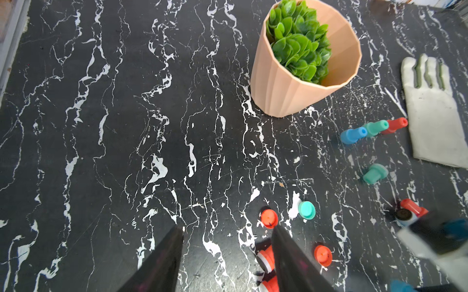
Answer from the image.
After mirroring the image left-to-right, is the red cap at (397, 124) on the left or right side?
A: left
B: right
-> A
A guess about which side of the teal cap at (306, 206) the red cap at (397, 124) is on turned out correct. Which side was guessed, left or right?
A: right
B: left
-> A
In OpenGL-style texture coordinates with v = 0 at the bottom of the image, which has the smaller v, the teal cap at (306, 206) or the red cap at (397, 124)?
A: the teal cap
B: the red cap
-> A
